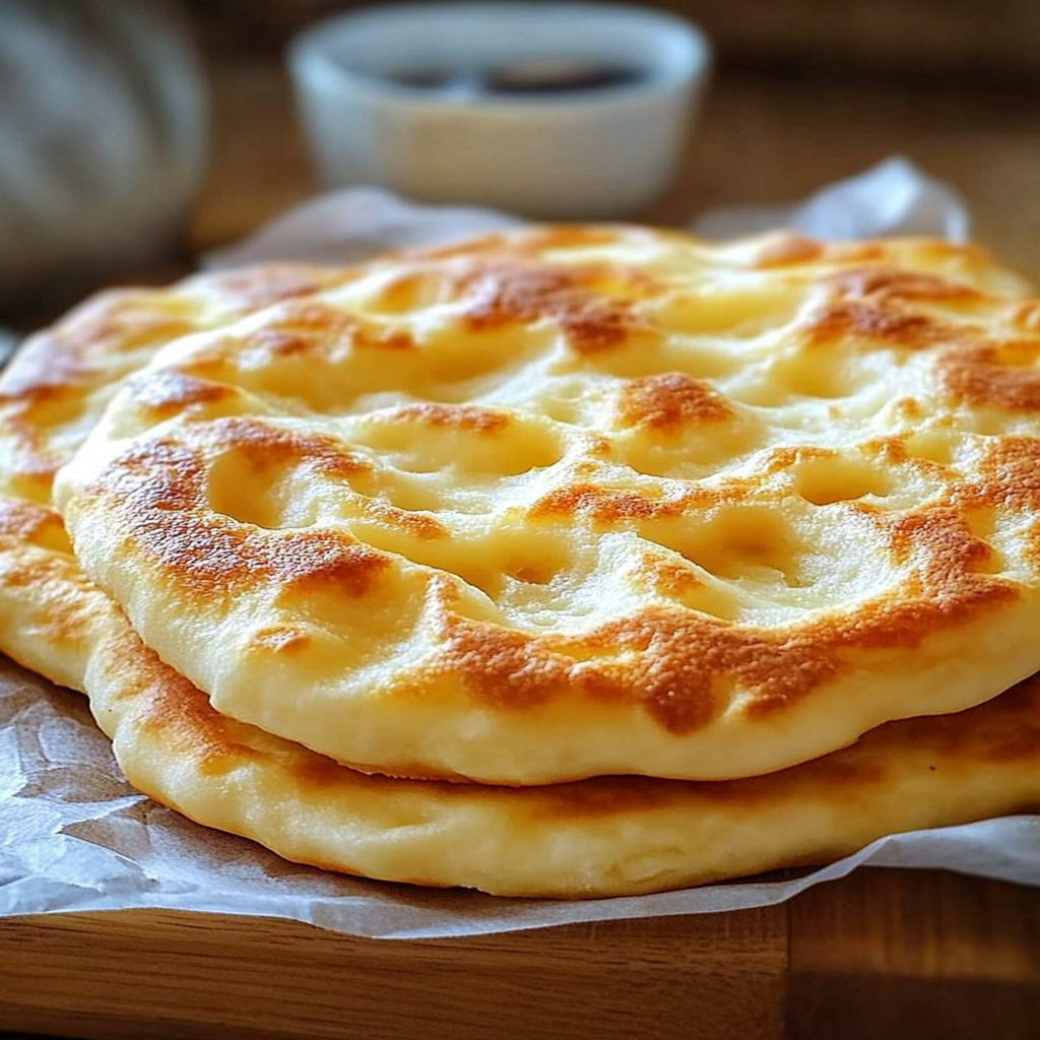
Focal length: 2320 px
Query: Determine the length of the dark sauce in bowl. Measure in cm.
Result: 6.8 cm
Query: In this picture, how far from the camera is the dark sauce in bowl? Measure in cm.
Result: 59.7 cm
